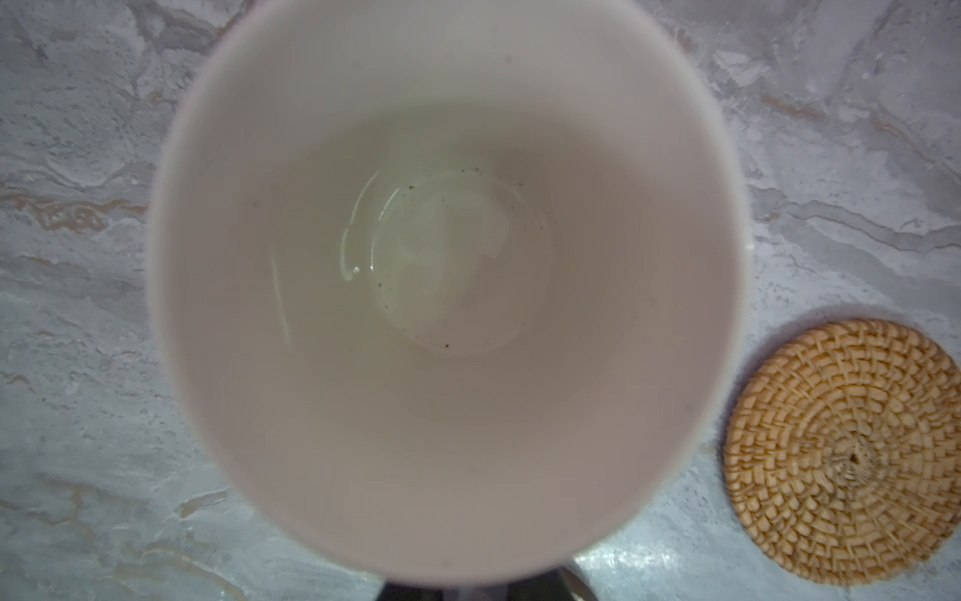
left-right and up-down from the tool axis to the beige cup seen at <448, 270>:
Left by 1 cm, up by 4 cm.
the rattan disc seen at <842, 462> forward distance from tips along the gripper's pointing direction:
4 cm.
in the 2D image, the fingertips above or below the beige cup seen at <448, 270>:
Below.
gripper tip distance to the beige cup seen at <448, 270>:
7 cm.
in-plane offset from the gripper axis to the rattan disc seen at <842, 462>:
Right by 16 cm, down by 4 cm.
